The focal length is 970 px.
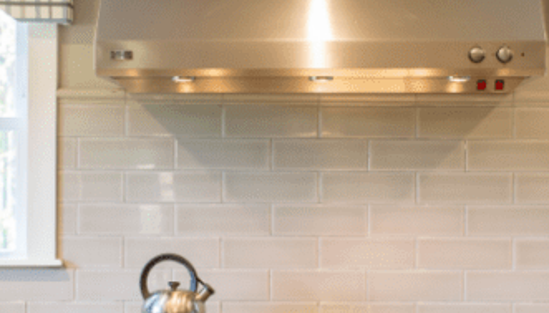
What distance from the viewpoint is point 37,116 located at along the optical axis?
3450 mm

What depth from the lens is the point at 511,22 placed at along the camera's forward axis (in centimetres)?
288

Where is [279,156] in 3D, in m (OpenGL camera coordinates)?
(0.02, 0.00, -3.42)

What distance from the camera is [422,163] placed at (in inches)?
134

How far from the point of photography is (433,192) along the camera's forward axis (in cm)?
339

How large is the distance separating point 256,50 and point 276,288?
0.95 metres

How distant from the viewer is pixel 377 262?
3.40 m

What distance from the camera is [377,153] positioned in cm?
340

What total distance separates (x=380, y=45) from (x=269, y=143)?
2.36ft

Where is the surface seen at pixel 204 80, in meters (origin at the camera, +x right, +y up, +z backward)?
(-0.23, 0.25, -3.19)

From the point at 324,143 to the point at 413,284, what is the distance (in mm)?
591

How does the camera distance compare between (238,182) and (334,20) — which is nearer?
(334,20)

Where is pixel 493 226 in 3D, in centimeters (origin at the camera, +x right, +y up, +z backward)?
(77, -25, -338)

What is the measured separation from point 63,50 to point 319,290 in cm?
123

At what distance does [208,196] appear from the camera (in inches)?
135

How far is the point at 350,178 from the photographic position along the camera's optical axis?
11.2 feet

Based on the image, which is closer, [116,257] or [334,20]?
[334,20]

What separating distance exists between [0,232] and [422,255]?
4.98 feet

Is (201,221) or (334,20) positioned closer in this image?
(334,20)

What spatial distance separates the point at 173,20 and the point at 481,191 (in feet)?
4.08

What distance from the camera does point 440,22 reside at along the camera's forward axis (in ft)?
9.48
